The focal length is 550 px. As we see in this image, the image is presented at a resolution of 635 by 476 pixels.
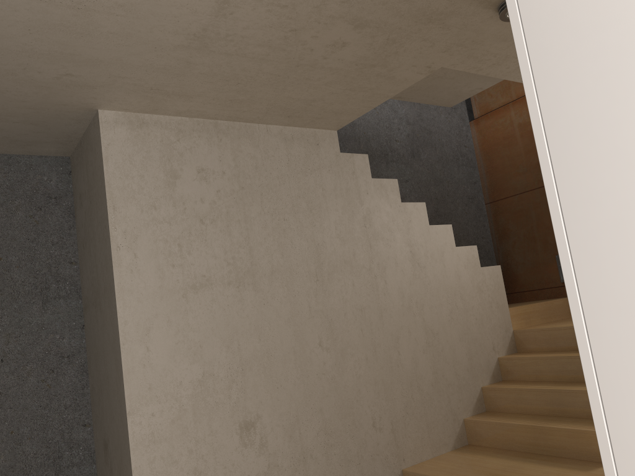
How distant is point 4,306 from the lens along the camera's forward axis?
322cm

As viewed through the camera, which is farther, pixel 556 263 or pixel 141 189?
pixel 556 263

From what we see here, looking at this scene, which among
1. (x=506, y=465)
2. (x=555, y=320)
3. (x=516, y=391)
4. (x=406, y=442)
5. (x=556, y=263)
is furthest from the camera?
(x=556, y=263)

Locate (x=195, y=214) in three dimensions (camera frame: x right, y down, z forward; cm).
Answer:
(-70, -14, 314)

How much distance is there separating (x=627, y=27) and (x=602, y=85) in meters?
0.08

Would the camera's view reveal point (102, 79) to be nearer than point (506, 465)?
Yes

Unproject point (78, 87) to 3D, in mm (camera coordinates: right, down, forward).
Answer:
(-1162, -731, 2672)

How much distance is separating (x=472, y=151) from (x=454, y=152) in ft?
0.94

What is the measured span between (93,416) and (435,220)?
11.5 ft

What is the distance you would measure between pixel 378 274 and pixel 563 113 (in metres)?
2.96

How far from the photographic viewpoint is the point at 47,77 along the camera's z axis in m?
2.53

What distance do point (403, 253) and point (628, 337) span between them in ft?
10.4

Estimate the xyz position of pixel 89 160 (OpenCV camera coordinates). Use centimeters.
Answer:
(-131, -44, 316)

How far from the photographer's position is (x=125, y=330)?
280 cm

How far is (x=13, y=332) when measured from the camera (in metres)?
3.22

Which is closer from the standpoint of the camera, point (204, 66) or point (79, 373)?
point (204, 66)

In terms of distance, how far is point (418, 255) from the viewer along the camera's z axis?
13.3ft

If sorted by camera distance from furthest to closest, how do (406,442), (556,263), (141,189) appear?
1. (556,263)
2. (406,442)
3. (141,189)

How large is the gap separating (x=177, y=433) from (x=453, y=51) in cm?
245

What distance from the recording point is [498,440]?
3744 millimetres

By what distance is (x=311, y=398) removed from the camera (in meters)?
3.33

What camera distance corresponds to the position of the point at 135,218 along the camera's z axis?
295 centimetres

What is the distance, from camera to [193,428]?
2.89 metres
